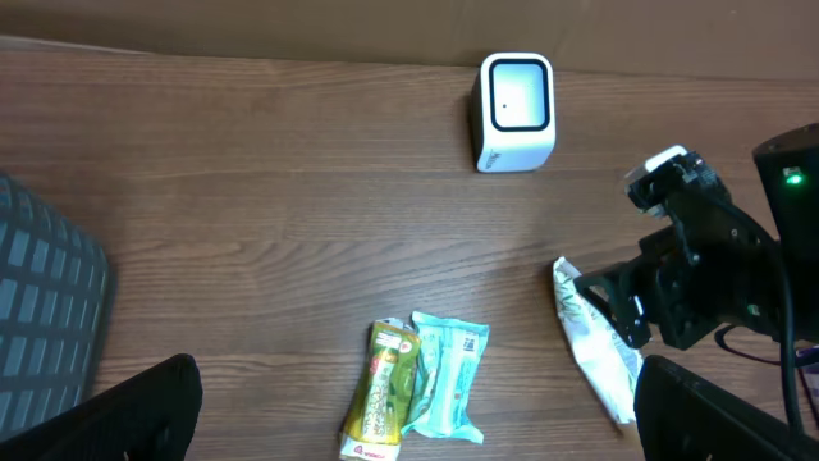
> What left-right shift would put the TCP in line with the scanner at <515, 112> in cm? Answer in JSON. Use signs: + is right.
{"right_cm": 12.0}
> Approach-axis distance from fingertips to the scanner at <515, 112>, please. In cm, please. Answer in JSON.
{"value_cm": 42.7}
